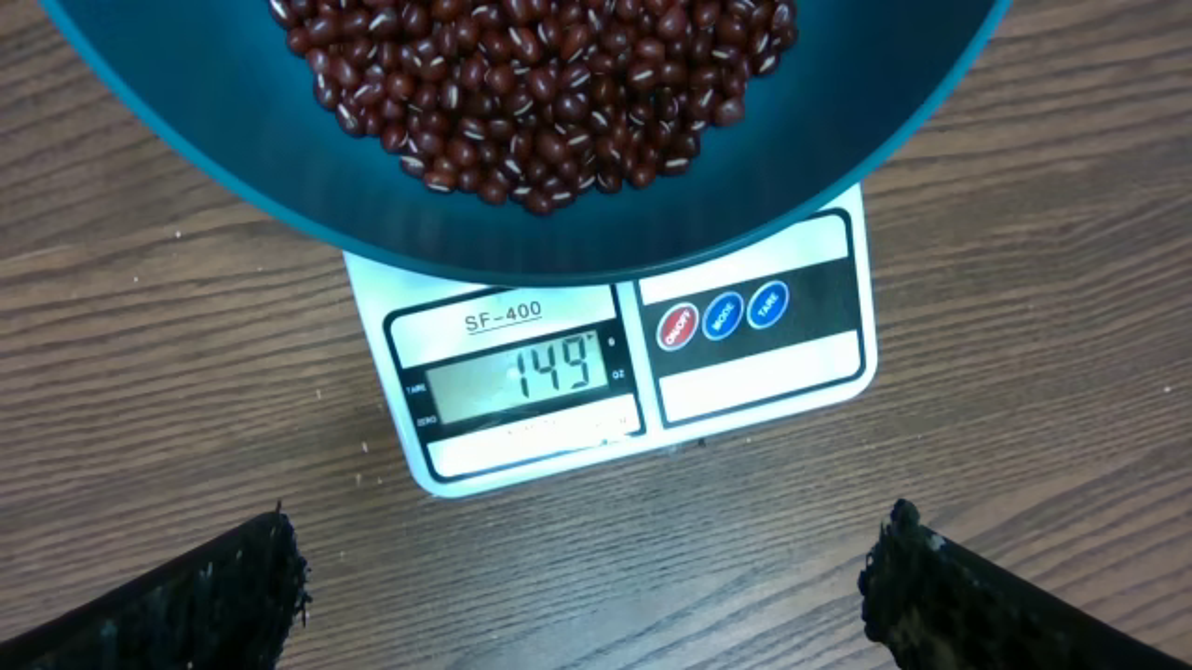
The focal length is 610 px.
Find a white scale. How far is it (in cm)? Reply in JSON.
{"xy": [548, 380], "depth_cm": 18.4}
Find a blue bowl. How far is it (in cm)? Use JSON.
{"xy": [192, 56], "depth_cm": 10.9}
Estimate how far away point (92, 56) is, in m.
0.088
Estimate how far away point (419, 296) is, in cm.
17.5
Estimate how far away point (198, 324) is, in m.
0.191
